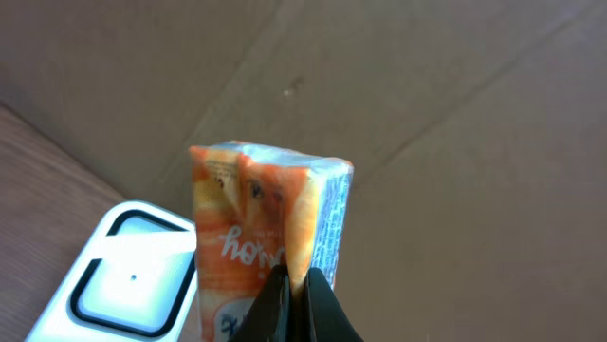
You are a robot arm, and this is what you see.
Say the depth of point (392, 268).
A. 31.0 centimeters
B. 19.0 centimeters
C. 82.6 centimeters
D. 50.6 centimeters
A
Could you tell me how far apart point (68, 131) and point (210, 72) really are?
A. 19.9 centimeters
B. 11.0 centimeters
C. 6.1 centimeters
A
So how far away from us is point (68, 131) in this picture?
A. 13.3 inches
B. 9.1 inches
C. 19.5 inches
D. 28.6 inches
A
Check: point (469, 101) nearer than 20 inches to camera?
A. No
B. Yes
B
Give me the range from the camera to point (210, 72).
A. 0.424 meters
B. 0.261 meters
B
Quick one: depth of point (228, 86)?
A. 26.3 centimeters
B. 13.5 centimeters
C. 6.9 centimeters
A
